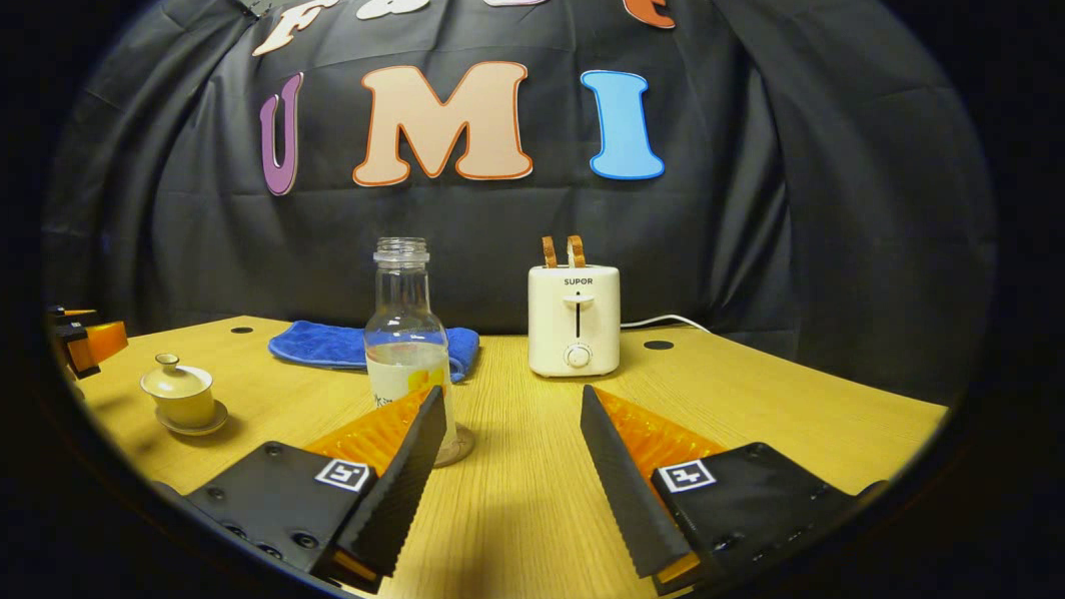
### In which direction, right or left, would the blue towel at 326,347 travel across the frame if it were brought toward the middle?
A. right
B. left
A

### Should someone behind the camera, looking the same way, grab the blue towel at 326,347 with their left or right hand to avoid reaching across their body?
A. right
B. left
B

